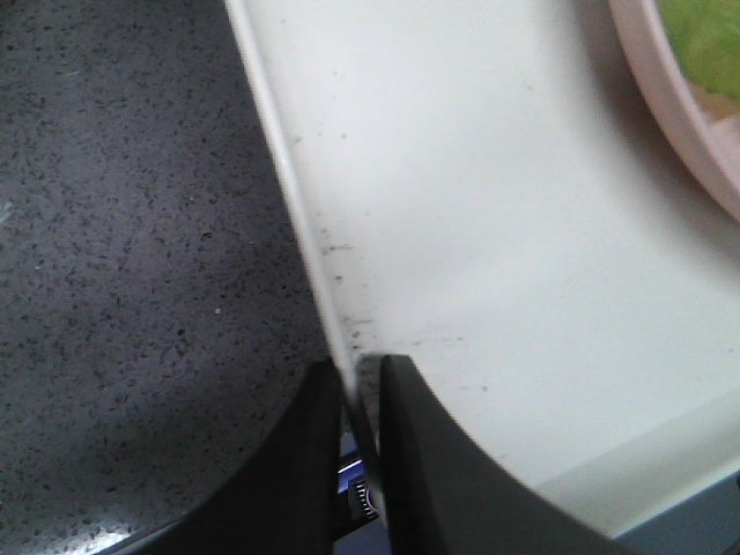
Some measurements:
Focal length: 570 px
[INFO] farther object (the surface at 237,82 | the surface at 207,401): surface at 237,82
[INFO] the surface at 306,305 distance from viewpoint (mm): 242
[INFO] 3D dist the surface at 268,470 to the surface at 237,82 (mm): 216
